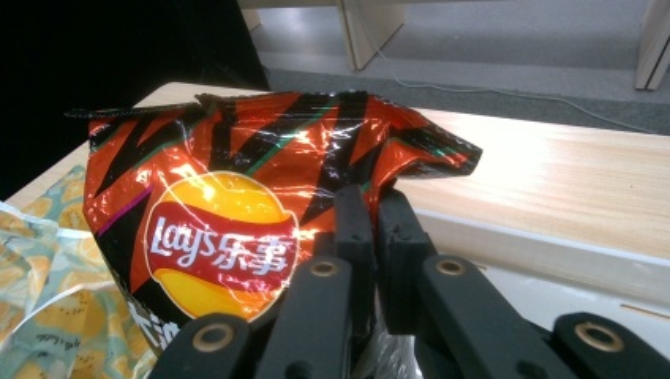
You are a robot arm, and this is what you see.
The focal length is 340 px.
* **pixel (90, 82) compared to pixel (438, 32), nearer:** pixel (90, 82)
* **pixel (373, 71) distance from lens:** 1.67 m
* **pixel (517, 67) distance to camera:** 1.44 m
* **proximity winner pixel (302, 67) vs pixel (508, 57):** pixel (508, 57)
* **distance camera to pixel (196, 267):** 0.11 m
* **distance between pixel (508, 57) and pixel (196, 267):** 1.71 m
